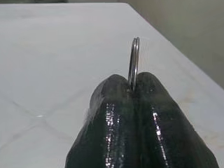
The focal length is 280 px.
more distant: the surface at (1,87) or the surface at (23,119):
surface at (1,87)
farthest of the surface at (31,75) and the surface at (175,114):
surface at (31,75)
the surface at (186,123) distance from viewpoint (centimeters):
7.1
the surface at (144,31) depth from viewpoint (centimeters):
62.6
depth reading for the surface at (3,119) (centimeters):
29.0
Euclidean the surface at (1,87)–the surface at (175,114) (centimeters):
32.2
